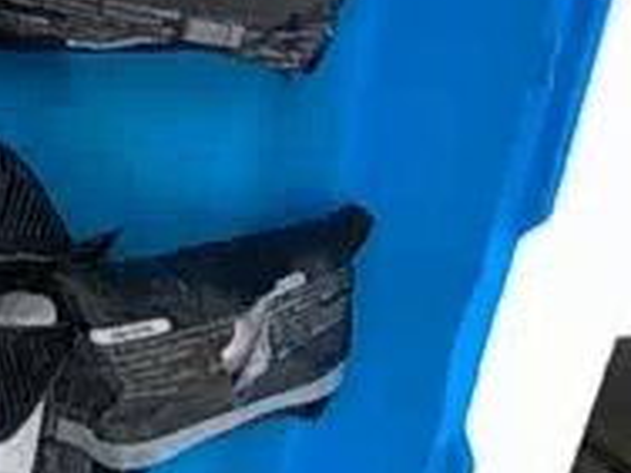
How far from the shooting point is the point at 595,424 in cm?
189.3

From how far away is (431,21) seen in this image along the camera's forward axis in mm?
238

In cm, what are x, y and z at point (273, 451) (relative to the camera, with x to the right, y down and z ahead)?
(-1.8, 9.0, 29.7)

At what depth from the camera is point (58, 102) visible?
0.686 feet

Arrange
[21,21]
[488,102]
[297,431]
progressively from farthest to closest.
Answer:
[297,431] > [488,102] > [21,21]

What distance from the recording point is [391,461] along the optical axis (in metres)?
0.262

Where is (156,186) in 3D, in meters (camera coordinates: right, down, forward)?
(-0.051, -0.016, 0.235)

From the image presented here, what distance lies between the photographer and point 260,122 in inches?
9.70

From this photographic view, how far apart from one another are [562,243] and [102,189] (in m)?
0.225

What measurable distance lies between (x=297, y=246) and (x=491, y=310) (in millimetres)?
68

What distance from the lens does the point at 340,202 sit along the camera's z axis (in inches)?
10.62

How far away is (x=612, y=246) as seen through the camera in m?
0.375

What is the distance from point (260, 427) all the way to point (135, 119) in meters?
0.136

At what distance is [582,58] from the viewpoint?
211 mm

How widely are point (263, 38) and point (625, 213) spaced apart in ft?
0.816

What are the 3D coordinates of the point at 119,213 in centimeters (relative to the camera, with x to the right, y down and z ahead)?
(-6.2, -0.7, 23.0)

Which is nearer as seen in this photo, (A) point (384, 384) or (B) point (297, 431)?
(A) point (384, 384)

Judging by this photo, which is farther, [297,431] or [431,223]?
[297,431]

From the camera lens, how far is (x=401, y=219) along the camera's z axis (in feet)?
0.831

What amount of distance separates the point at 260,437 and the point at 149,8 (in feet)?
0.592

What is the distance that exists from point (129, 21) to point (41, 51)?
40 mm

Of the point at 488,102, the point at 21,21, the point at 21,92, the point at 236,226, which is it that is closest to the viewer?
the point at 21,21
